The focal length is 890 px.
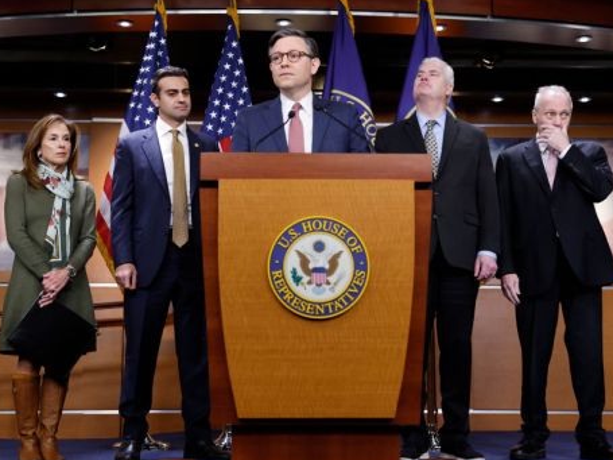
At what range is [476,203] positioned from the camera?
3556mm

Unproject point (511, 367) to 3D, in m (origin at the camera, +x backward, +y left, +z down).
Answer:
(-6.14, -1.41, 0.95)

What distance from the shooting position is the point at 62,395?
12.4 ft

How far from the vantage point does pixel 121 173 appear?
3.69 m

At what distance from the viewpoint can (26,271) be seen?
3703 millimetres

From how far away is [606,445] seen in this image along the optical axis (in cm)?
370

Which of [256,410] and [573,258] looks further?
[573,258]

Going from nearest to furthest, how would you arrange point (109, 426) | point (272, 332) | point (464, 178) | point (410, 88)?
point (272, 332)
point (464, 178)
point (410, 88)
point (109, 426)

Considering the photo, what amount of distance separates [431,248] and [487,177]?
404 millimetres

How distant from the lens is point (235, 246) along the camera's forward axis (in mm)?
2438

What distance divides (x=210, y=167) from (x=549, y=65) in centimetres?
454

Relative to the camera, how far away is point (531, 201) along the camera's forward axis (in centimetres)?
387

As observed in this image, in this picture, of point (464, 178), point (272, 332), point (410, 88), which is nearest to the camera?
point (272, 332)

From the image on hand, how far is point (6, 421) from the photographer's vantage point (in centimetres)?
597

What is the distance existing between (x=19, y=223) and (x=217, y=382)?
1.58 metres

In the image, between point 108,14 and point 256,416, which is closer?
point 256,416

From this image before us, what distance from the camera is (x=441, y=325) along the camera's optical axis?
11.6ft

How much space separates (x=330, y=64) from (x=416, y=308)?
2.75m

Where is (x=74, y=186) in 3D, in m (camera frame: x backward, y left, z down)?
(-3.88, 1.02, -0.19)

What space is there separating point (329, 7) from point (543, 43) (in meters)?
1.67

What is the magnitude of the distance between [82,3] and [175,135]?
6.10 feet

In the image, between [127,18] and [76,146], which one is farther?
[127,18]

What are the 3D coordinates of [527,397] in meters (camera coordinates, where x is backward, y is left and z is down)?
(-3.79, -0.94, 0.71)
